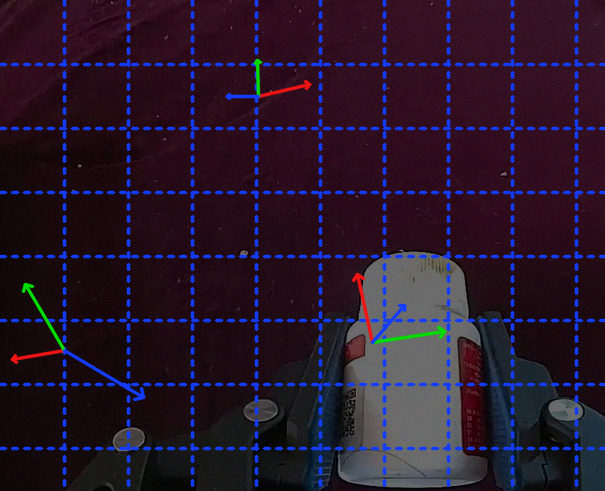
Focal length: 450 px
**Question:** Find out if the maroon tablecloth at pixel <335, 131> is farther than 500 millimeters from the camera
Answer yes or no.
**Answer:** no

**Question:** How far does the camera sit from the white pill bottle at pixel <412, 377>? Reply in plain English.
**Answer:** The distance between the lens and the white pill bottle at pixel <412, 377> is 91 millimeters.

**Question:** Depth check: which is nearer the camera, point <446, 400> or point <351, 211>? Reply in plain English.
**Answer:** Of point <446, 400> and point <351, 211>, the shallower in depth is point <446, 400>.

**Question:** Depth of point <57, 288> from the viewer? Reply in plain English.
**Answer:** In camera coordinates, point <57, 288> has a depth of 160 millimeters.

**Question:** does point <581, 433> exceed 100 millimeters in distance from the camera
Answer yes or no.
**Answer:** no

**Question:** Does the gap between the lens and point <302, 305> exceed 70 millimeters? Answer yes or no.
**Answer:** yes

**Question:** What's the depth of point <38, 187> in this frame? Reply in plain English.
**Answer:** From the lens, point <38, 187> is about 193 millimeters away.

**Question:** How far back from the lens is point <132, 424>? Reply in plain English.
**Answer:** Point <132, 424> sits 130 millimeters from the camera.

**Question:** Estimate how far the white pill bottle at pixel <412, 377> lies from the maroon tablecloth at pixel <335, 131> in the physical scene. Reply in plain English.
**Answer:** distance from the maroon tablecloth at pixel <335, 131> to the white pill bottle at pixel <412, 377> is roughly 135 millimeters

